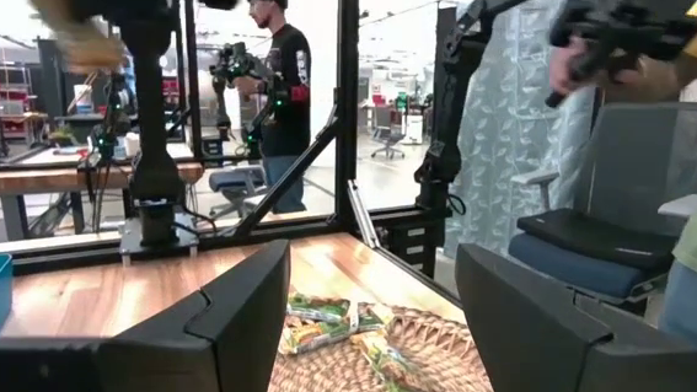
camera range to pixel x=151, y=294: 57.3 cm.
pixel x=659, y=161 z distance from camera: 190.5 cm.
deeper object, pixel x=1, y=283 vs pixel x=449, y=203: Pixel x=449, y=203.
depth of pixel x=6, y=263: 49.4 cm.
